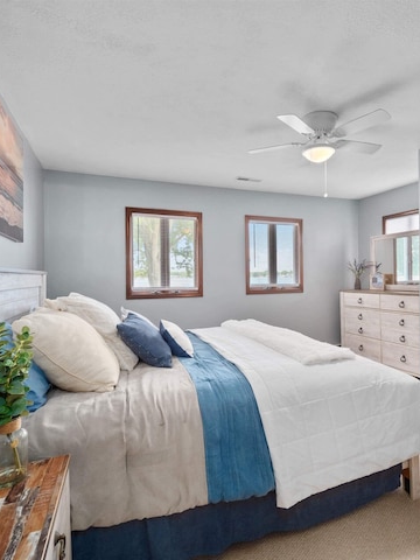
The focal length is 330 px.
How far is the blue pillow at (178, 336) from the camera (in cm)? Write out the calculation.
Edge pixels: (164, 319), (186, 358)
Real size ≈ 29.5 cm
Size in the image = √((186 − 164)² + (358 − 319)²) = 45 px
Depth = focal length × real size ÷ size in the image = 330 × 29.5 ÷ 45 = 216.3 cm
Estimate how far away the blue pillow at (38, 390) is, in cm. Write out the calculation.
Edge pixels: (32, 361), (36, 411)
Real size ≈ 21.4 cm
Size in the image = √((36 − 32)² + (411 − 361)²) = 50 px
Depth = focal length × real size ÷ size in the image = 330 × 21.4 ÷ 50 = 141.2 cm
